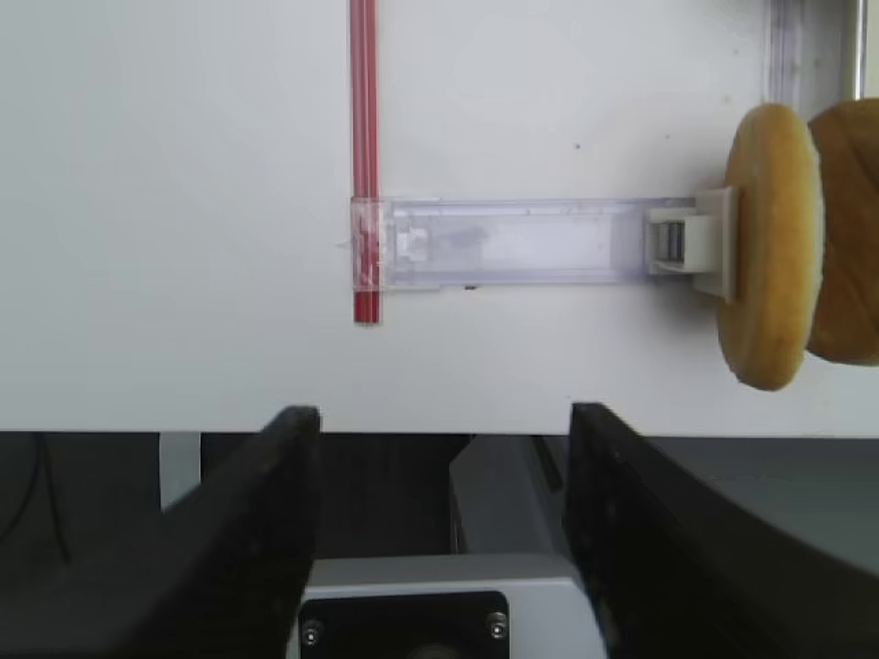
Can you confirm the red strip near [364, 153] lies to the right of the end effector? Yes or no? no
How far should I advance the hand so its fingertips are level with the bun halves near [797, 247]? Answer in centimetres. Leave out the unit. 6.9
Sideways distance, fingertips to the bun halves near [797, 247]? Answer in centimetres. right: 9.4
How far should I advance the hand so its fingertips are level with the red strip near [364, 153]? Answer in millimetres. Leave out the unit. 176
